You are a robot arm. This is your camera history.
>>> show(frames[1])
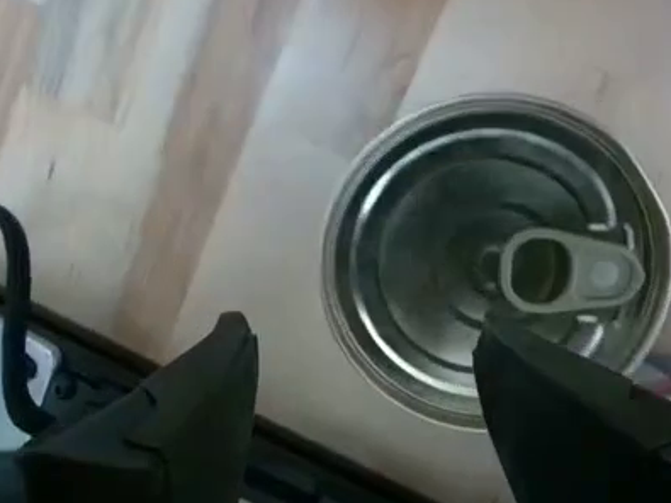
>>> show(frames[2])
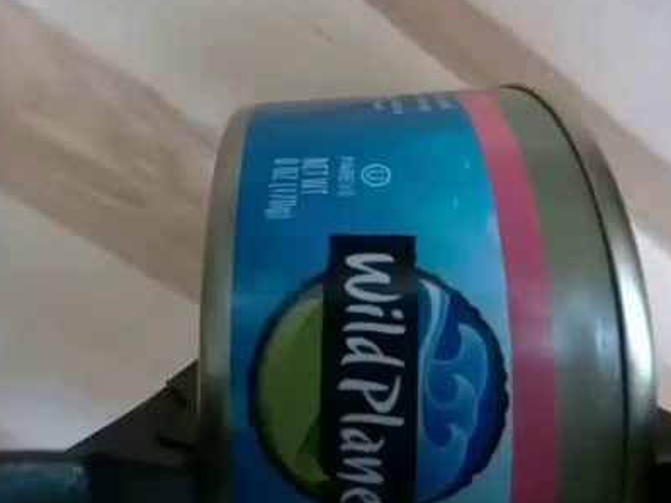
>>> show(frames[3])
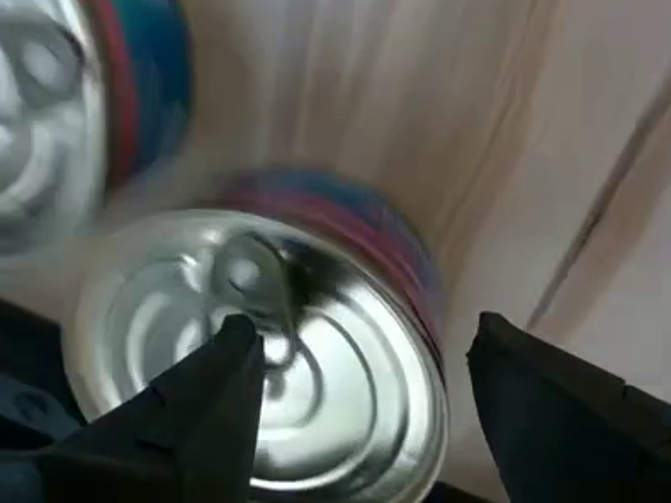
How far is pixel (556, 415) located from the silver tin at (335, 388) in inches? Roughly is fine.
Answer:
2 in
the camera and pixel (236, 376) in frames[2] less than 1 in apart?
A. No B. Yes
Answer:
A
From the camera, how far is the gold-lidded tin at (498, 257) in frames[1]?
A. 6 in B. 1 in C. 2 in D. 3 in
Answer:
A
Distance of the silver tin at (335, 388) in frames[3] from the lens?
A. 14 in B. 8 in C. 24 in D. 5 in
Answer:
D
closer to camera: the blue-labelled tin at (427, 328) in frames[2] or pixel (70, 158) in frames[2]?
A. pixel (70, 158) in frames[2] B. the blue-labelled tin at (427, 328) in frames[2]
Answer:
B
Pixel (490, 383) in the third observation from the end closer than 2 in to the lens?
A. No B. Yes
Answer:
A
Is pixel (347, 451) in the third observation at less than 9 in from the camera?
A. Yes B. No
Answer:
A
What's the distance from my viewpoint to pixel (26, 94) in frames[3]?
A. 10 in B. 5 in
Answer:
B
